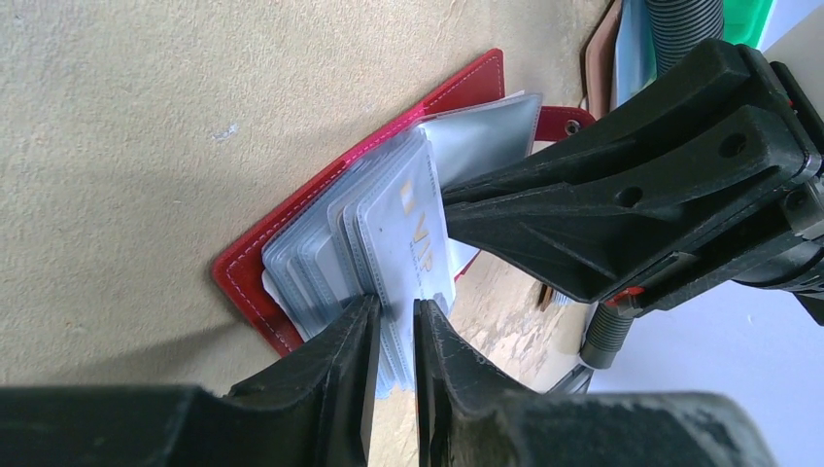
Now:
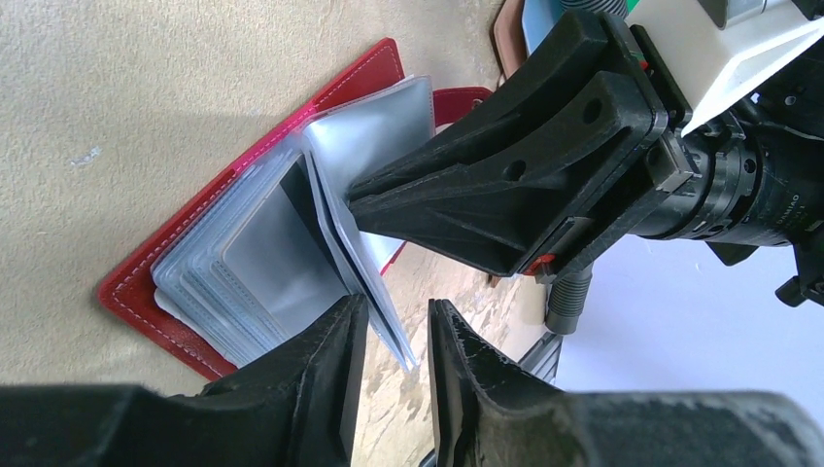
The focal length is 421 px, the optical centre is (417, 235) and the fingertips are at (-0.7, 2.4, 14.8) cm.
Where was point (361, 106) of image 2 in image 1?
[471, 114]
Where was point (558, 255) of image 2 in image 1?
[647, 289]
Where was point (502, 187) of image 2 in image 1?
[612, 211]
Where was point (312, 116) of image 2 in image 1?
[421, 118]
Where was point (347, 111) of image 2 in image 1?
[456, 117]
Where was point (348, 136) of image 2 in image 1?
[448, 142]
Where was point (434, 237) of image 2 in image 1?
[518, 253]
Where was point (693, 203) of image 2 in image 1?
[810, 256]
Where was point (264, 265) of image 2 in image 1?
[364, 260]
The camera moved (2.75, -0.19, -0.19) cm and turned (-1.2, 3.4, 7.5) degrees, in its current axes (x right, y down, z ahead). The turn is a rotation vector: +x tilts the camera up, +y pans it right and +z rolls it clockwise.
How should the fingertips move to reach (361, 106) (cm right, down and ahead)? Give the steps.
In image 1: (471, 114)
Lens distortion: small
Without the rotation = (471, 114) rotated by (1.2, -3.4, -7.5) degrees = (429, 101)
Parallax in x = 429 - 361 = 68 px
Pixels from centre = 429 - 417 = 12 px
Depth = (focal length * move right - pixels from centre * move ahead) / parallax = (421 * 2.75 - 12 * (-0.19)) / 68 = (1157.75 - (-2.28)) / 68 = 1160.03 / 68 = 17.1 cm
Right of the camera = (x - centre x) * depth / focal length = (361 - 417) * 17.1 / 421 = -2.3 cm
Down from the camera = (y - centre y) * depth / focal length = (106 - 235) * 17.1 / 421 = -5.2 cm
Offset = (right, down, depth) - fingertips = (-2.3, -5.2, 17.1) - (-0.7, 2.4, 14.8) = (-1.6, -7.6, 2.3) cm
Between the fingers? no
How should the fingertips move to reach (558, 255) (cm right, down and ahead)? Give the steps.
In image 1: (647, 289)
Lens distortion: small
Without the rotation = (647, 289) rotated by (1.2, -3.4, -7.5) degrees = (620, 251)
Parallax in x = 620 - 558 = 62 px
Pixels from centre = 620 - 417 = 203 px
Depth = (focal length * move right - pixels from centre * move ahead) / parallax = (421 * 2.75 - 203 * (-0.19)) / 62 = (1157.75 - (-38.57)) / 62 = 1196.32 / 62 = 19.3 cm
Right of the camera = (x - centre x) * depth / focal length = (558 - 417) * 19.3 / 421 = 6.5 cm
Down from the camera = (y - centre y) * depth / focal length = (255 - 235) * 19.3 / 421 = 0.9 cm
Offset = (right, down, depth) - fingertips = (6.5, 0.9, 19.3) - (-0.7, 2.4, 14.8) = (7.2, -1.5, 4.5) cm
Between the fingers? no
